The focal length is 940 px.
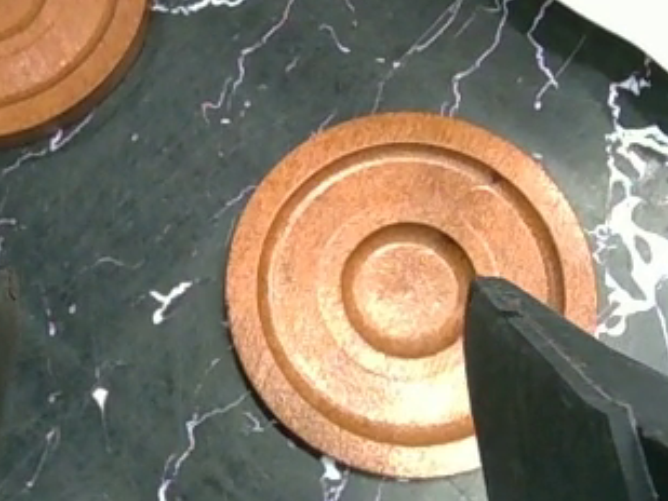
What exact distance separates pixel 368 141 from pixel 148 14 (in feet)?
0.282

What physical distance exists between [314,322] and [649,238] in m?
0.109

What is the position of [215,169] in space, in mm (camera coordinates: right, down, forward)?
(-38, -26, 297)

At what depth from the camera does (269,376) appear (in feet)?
0.894

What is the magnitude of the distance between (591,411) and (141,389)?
20.7 cm

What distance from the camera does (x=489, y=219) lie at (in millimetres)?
289

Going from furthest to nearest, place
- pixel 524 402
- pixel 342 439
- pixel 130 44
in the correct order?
pixel 130 44 > pixel 342 439 > pixel 524 402

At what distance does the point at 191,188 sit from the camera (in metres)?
0.295

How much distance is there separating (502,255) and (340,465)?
0.257 feet

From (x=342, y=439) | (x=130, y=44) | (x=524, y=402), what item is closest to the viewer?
(x=524, y=402)

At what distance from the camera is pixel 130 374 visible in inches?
11.04

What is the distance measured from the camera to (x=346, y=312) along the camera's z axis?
0.925ft

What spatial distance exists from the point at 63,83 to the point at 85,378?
93 millimetres

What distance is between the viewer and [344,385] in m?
0.275

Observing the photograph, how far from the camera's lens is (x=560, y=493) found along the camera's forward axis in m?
0.102

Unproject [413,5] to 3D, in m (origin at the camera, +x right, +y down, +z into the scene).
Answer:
(0.027, -0.083, 0.314)

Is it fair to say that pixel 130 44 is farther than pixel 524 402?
Yes

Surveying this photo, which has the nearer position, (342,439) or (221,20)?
(342,439)

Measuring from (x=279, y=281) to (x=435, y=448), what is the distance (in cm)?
6.5

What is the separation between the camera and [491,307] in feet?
0.426

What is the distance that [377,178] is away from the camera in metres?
0.290

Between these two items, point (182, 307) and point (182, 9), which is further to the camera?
point (182, 9)

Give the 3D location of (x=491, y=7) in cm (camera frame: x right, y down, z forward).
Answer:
(5.3, -8.2, 31.5)
